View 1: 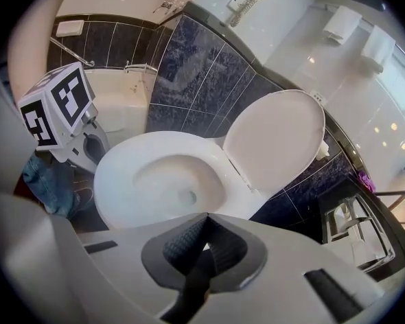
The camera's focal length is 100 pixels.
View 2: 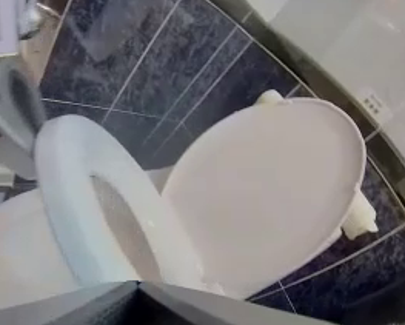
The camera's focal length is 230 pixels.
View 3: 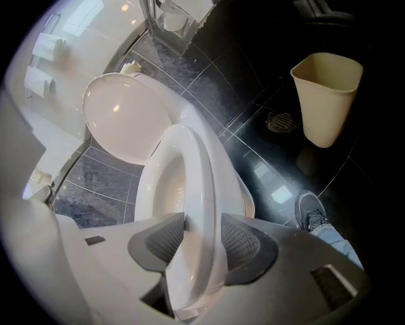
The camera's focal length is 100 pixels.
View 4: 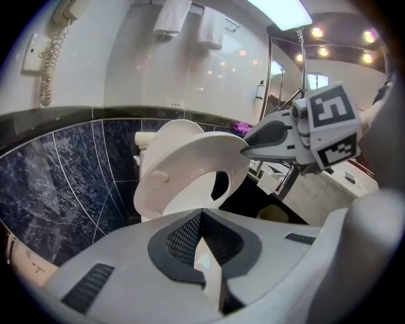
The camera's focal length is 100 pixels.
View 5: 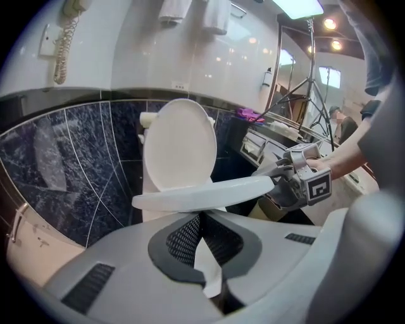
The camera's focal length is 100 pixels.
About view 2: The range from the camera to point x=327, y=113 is 0.467 metres.
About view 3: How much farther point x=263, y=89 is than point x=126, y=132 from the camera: 0.228 metres.
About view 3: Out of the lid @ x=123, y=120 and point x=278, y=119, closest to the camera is the lid @ x=123, y=120.
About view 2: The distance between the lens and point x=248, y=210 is 0.513 metres.
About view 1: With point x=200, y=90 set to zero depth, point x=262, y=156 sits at -0.113 metres.
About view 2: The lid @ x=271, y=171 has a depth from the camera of 0.507 metres.
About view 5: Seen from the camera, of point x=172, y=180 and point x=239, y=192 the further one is point x=172, y=180.
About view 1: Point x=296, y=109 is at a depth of 0.290 metres.
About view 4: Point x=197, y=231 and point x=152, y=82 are 0.626 metres apart.
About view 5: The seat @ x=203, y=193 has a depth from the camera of 0.089 metres.
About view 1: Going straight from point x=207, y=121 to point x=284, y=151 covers 0.566 metres.
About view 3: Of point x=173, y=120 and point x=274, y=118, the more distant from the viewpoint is point x=274, y=118.
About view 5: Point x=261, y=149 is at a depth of 0.473 metres.
